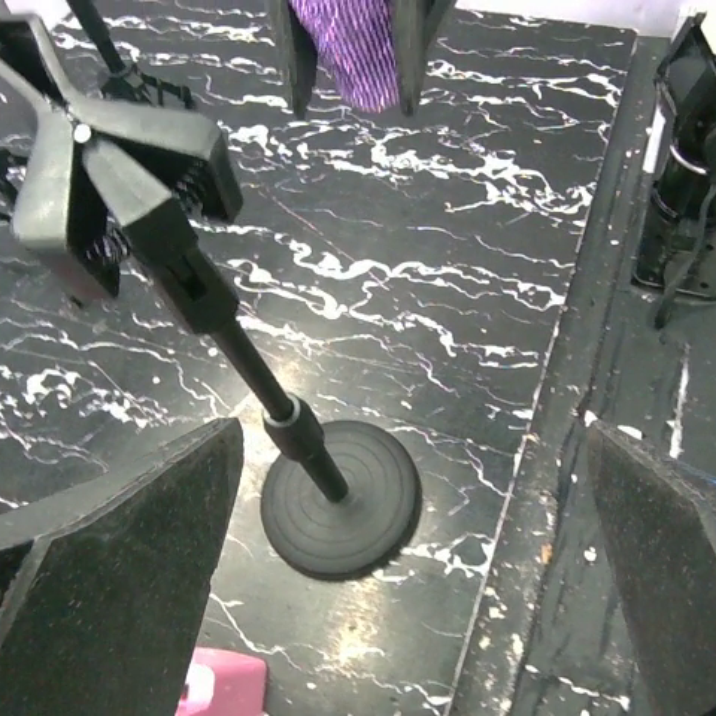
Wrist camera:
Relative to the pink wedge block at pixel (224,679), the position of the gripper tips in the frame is higher.
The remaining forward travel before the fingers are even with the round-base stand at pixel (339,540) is 71 mm.
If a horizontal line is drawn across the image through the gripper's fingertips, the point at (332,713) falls below it.
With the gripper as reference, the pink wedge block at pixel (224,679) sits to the left.
